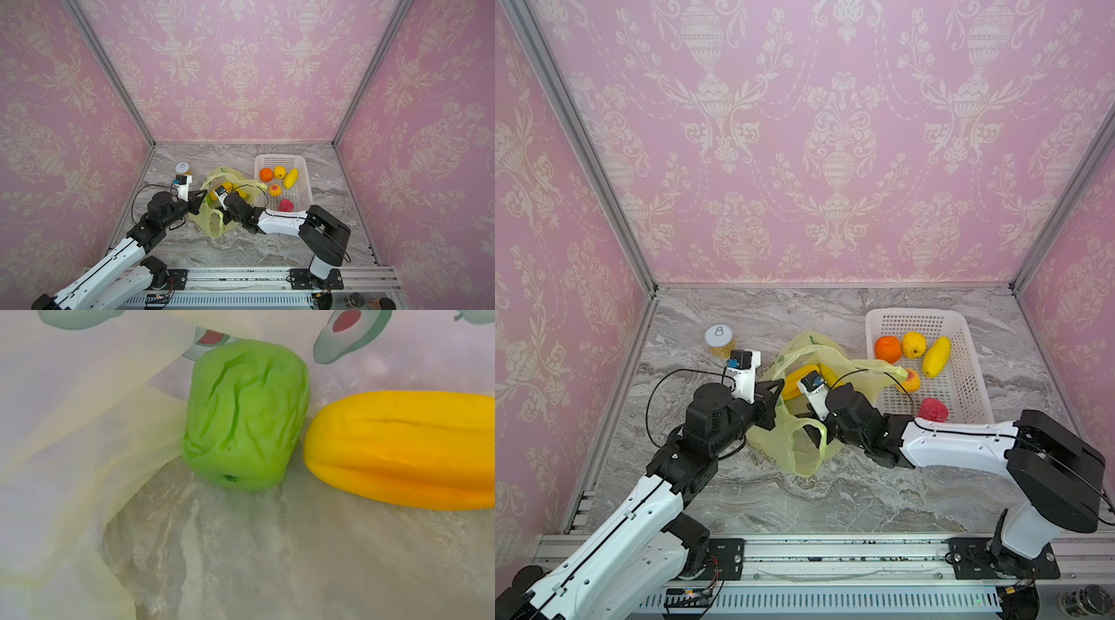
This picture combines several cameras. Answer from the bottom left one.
### Say the depth of the long orange fruit at <436, 449>. Answer in mm.
172 millimeters

### Can you estimate how far point <371, 430> is from the long orange fruit at <436, 449>? Answer in mm.
30 millimeters

### how far away is point <371, 430> from the camera in this shot
Answer in mm.
182 millimeters

### Estimate the true distance between point <438, 567> and point <432, 421>. Answer in mm.
71 millimeters

### What's the range from the camera to point <432, 421>? Answer in mm.
177 millimeters

### Need depth of point <247, 431> from the camera. Answer in mm.
182 millimeters

